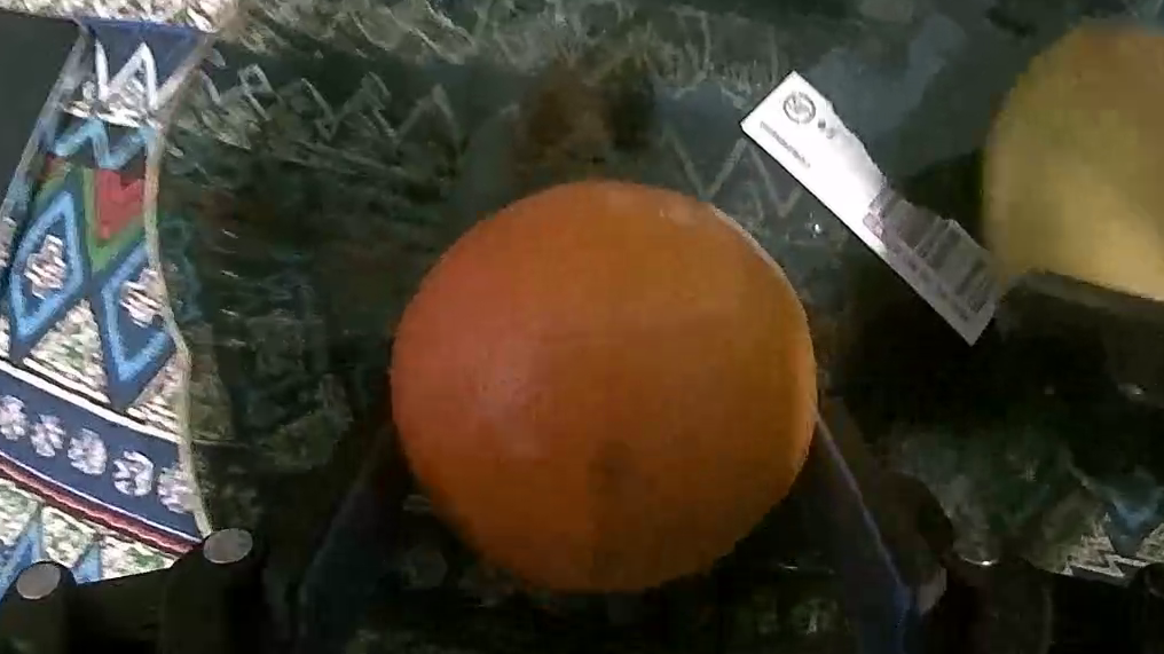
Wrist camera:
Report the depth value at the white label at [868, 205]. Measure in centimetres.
approximately 15.2 centimetres
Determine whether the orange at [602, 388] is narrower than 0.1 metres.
yes
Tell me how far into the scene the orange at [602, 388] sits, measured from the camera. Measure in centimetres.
approximately 8.3 centimetres
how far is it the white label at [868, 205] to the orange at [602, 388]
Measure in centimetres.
approximately 9.5 centimetres
